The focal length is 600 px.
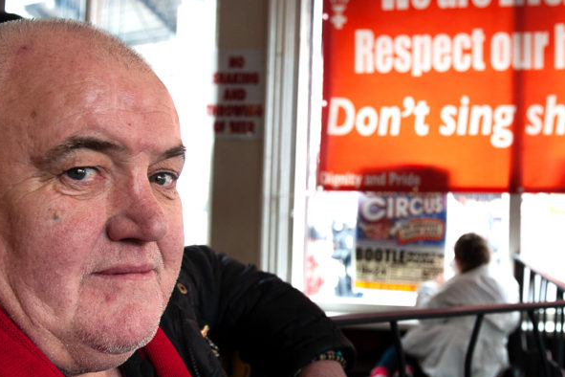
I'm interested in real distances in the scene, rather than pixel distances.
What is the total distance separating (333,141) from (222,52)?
0.88 meters

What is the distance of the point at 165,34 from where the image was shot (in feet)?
12.9

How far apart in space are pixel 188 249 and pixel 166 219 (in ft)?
1.65

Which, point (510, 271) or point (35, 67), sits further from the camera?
point (510, 271)

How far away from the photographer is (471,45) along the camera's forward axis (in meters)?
3.33

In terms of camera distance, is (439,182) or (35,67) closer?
(35,67)

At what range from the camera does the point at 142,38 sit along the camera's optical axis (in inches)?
158

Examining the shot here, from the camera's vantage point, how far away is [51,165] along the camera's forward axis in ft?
2.29

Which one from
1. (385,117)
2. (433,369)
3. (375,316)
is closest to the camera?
(375,316)

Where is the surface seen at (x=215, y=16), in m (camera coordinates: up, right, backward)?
(1.06, -0.40, -3.81)

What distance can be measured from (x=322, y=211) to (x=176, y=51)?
1371 mm

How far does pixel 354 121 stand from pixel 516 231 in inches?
45.4

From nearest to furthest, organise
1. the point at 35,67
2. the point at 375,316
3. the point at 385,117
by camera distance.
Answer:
the point at 35,67, the point at 375,316, the point at 385,117

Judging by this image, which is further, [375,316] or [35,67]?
[375,316]

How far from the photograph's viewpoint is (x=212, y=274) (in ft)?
4.13

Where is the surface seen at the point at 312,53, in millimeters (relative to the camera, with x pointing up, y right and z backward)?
(834, 188, -3723)

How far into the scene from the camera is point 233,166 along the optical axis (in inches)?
145

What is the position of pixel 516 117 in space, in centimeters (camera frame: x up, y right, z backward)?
(40, 132, -327)

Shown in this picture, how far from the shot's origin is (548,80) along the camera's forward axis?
3.22 m

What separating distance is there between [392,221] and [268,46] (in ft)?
4.20

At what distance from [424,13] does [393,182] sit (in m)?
0.99

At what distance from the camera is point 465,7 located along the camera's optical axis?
3.35 metres

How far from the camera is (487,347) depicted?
302 cm
